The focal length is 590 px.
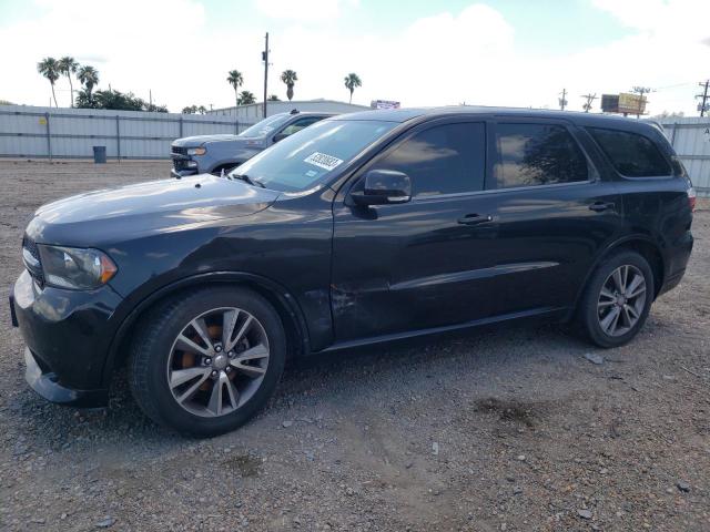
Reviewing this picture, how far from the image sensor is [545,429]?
11.1 ft

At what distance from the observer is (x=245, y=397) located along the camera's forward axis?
3.24 meters

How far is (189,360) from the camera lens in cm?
306

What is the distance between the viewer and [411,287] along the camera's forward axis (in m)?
3.60

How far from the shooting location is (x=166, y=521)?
2529 mm

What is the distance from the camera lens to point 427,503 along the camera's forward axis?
272cm

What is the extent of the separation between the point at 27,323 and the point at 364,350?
6.03ft

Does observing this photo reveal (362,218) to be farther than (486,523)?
Yes

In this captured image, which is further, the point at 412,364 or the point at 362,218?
the point at 412,364

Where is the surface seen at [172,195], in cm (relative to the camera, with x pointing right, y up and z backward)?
(-106, 41, -342)

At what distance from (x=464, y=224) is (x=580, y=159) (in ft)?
4.20

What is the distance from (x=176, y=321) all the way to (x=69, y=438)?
35.9 inches

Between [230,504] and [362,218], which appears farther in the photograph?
[362,218]

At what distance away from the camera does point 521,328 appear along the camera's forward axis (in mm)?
4688

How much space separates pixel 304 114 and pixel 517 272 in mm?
7254

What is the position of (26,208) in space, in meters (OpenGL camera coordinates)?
(-5.82, 1.01, -10.41)

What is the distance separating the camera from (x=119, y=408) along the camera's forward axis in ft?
11.2

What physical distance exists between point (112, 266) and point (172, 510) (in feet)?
3.78

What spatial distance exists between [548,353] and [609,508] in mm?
1935

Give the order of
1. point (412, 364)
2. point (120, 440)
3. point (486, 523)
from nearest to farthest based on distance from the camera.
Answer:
1. point (486, 523)
2. point (120, 440)
3. point (412, 364)

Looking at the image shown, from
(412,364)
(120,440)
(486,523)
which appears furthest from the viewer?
(412,364)

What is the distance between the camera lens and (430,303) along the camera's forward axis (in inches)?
145

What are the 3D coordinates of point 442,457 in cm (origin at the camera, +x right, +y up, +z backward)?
(46, -100, -309)
